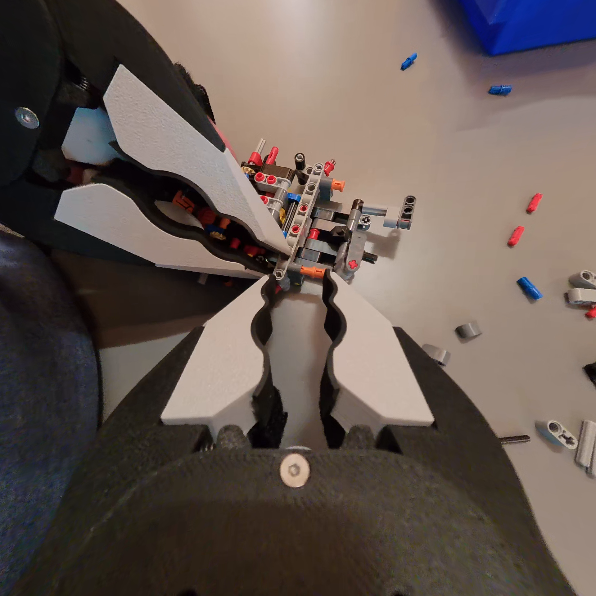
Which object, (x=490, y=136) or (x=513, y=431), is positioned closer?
(x=513, y=431)

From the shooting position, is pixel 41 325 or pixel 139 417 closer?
pixel 139 417

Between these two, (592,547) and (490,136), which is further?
(490,136)

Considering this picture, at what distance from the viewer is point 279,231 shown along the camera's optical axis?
14.0 centimetres

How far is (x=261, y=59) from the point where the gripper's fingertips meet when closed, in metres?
0.247

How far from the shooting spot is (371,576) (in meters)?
0.038

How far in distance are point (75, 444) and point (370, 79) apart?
0.348 m

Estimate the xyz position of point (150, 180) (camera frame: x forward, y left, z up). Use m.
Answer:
(0.145, 0.085, 0.068)

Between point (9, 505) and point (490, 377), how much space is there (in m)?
0.234

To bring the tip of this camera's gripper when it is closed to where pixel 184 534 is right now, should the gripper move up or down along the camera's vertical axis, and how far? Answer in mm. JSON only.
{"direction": "down", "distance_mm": 54}

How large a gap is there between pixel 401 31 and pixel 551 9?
0.380 ft

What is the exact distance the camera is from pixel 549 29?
8.41 inches

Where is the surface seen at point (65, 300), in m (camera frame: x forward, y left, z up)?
(0.162, 0.151, -0.001)

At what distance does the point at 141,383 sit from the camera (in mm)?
71

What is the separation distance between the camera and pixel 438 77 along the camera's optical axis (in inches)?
8.92

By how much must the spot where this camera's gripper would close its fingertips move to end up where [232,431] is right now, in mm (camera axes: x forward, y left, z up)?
(-94, 16, -46)

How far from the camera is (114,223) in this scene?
11.1 centimetres

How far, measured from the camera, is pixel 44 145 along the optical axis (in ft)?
0.305

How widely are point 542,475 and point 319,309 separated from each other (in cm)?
14.7

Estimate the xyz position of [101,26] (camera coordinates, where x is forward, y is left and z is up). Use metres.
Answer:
(0.080, 0.063, 0.087)

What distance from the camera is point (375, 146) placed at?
0.680 feet

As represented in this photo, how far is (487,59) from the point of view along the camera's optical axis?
0.229m

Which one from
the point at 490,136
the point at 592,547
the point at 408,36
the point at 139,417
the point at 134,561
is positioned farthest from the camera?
the point at 408,36

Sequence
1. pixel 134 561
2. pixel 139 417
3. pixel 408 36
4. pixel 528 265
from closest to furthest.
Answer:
pixel 134 561, pixel 139 417, pixel 528 265, pixel 408 36

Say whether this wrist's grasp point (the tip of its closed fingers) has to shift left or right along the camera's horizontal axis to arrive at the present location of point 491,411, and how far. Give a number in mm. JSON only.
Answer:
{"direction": "right", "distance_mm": 110}

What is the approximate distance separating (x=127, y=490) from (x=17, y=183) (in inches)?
4.72

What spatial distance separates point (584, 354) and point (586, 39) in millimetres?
290
